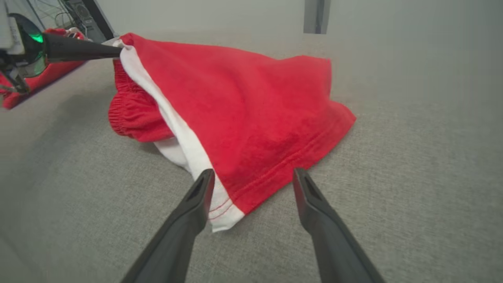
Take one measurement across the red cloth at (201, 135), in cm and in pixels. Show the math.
Actual span ≈ 18.9 cm
Edge pixels: (110, 124), (328, 152)
Apparent span = √((328 - 110)² + (152 - 124)²) = 220 px
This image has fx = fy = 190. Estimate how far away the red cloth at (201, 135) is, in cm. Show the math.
Distance from the camera = focal length · actual span / apparent span = 190 · 18.9 / 220 = 16.3 cm
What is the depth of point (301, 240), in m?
0.132
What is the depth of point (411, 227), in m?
0.125
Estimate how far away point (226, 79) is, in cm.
18.5
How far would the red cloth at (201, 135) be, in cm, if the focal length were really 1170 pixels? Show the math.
Distance from the camera = focal length · actual span / apparent span = 1170 · 18.9 / 220 = 100.5 cm
